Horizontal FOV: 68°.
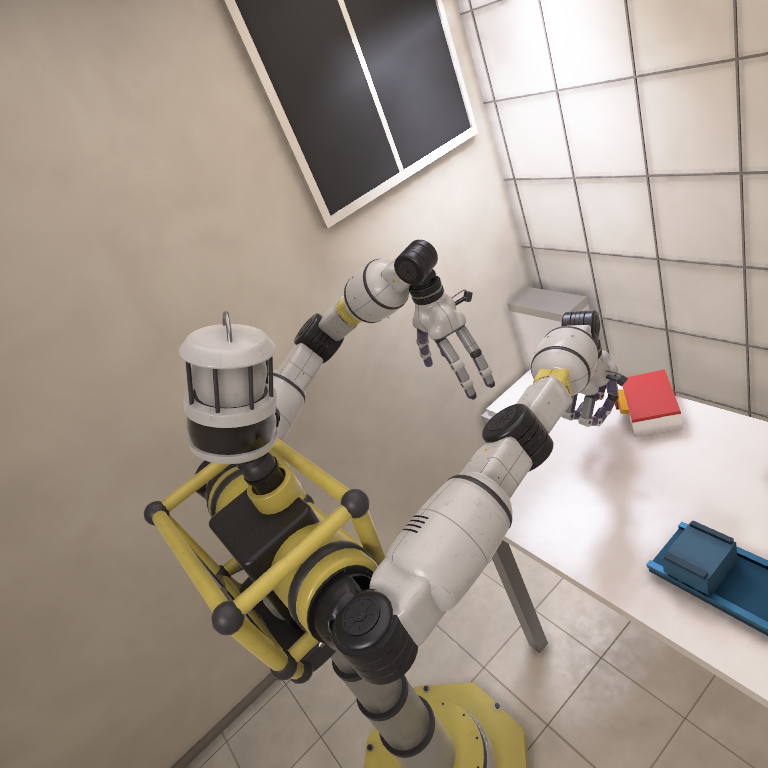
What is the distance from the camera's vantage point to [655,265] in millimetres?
2143

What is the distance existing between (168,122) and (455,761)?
2.111m

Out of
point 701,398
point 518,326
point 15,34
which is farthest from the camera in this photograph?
point 518,326

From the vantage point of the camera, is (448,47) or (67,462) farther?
(448,47)

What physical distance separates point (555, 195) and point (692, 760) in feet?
6.504

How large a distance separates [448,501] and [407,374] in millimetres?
1388

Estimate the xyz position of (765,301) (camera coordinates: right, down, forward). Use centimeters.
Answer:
(126.8, -27.4, 190.2)

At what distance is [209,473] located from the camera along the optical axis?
1.341m

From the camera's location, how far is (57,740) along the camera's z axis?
1.941m

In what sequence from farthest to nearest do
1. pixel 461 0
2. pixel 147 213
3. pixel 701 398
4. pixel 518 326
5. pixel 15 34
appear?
pixel 518 326 > pixel 701 398 > pixel 461 0 > pixel 147 213 > pixel 15 34

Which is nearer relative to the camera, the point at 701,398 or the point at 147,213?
the point at 147,213

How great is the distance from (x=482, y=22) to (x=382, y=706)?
227.0 centimetres

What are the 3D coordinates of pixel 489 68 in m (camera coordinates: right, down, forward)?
(0.401, -1.198, 2.173)

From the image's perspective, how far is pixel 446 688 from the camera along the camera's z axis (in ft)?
6.850

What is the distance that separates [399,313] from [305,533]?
133.2 cm

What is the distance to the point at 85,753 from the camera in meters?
2.014

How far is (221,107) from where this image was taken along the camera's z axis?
172.4cm

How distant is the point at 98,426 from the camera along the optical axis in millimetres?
1756

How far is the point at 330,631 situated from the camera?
99.4 centimetres

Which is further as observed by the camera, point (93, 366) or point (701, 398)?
point (701, 398)

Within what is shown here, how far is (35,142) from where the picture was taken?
1484 mm

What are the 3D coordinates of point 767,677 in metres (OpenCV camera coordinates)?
(0.738, 0.565, 1.101)

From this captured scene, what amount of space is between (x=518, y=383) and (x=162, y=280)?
171.9 cm
